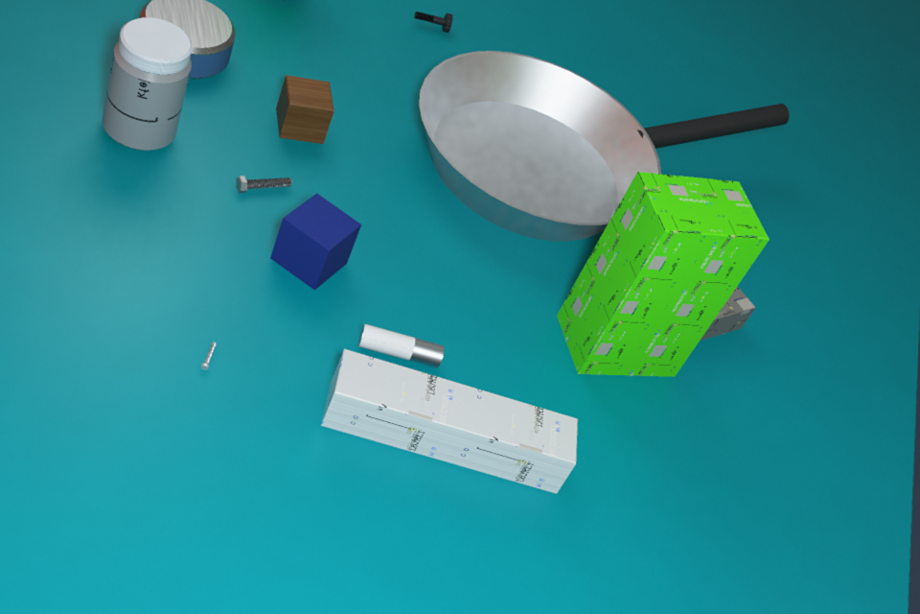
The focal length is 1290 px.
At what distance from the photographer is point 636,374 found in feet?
3.552

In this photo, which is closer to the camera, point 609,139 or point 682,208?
point 682,208

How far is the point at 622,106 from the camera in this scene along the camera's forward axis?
127.3 centimetres

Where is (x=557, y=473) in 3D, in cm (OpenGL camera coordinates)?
(7.2, -12.2, -95.1)

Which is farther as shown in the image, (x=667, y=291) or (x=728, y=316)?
(x=728, y=316)

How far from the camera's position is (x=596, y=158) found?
1271 mm

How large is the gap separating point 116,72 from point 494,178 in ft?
1.169

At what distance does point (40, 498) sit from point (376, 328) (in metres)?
0.287

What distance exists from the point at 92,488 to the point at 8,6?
51.3 centimetres

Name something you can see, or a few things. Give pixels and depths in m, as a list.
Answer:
- cube (315, 241): 1.001 m
- bolt (261, 183): 1.081 m

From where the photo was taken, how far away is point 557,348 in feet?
3.530

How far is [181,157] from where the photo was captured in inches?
42.67

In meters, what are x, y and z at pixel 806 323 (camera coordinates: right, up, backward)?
(0.324, -0.016, -1.209)

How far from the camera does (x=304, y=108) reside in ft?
3.679

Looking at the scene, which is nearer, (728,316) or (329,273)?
(329,273)

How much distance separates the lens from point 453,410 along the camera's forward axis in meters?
0.937

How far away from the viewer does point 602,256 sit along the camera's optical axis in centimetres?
103.3

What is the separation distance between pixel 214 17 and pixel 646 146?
1.390ft
